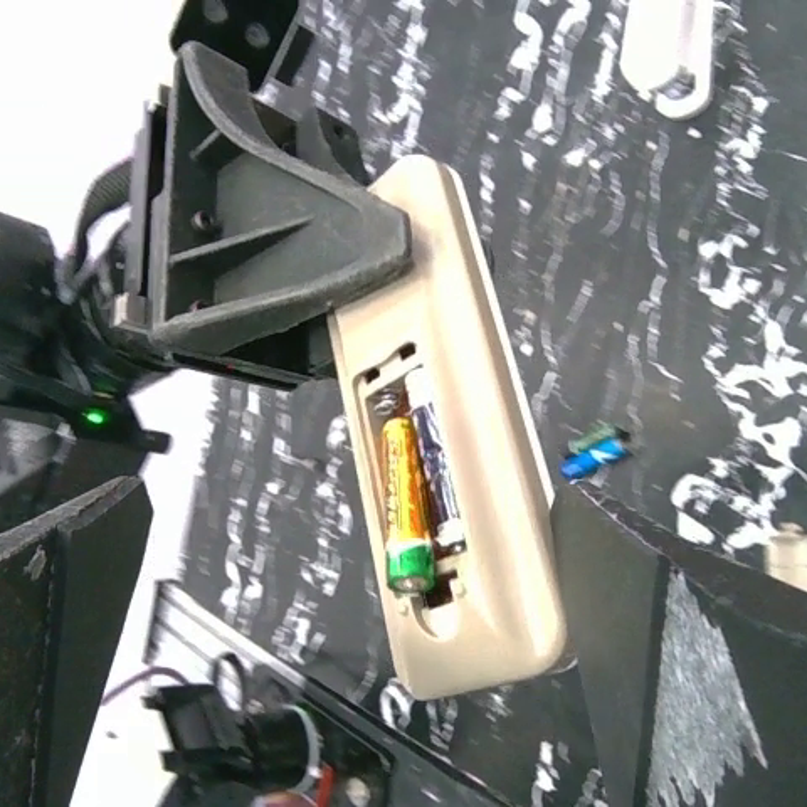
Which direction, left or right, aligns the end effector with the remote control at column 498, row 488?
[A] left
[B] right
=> [B]
